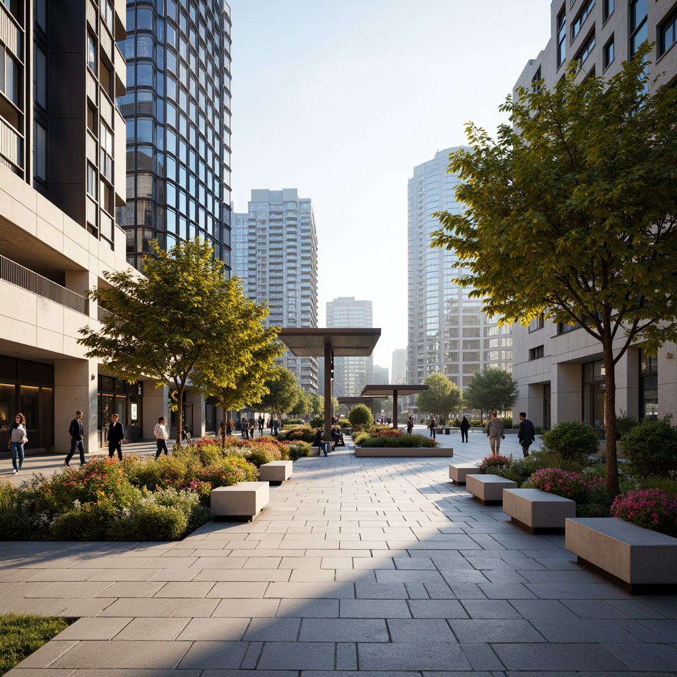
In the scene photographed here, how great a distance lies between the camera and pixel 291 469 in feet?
56.3

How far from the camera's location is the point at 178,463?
1191 cm

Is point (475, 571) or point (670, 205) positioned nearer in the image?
point (475, 571)

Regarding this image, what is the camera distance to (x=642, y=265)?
8.84m

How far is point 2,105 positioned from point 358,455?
20230mm

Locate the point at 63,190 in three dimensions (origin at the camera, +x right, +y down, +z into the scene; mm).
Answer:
(-13078, -7049, 26391)

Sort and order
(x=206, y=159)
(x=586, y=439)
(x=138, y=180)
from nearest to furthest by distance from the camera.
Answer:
1. (x=586, y=439)
2. (x=138, y=180)
3. (x=206, y=159)

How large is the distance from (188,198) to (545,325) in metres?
32.3

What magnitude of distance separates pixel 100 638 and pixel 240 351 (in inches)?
511

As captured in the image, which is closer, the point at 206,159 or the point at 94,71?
the point at 94,71

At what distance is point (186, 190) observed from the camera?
48.3m

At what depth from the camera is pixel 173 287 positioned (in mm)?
15906

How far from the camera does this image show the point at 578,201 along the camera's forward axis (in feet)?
28.5

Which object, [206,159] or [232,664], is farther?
[206,159]

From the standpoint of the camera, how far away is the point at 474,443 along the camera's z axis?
36.6 metres

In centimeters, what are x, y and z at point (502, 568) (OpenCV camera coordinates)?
(209, 293, 710)

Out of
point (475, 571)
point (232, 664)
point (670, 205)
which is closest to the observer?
point (232, 664)

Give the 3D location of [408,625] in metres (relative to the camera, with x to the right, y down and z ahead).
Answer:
(0.66, 2.67, 5.18)

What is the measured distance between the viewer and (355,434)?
105 feet

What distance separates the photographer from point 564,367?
38.2 m

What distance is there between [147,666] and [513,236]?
8025 millimetres

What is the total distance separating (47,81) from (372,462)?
77.2 feet

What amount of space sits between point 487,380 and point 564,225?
5325 cm
